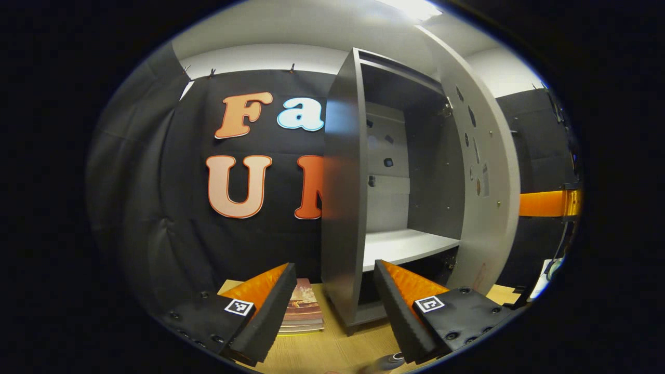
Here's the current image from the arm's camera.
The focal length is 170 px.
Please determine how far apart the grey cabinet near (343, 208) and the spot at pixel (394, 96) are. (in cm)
~54.3 cm.
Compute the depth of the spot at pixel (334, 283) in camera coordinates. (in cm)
~39.6 cm.
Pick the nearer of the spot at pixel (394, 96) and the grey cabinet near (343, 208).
The grey cabinet near (343, 208).
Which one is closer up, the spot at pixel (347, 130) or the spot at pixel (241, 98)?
The spot at pixel (347, 130).
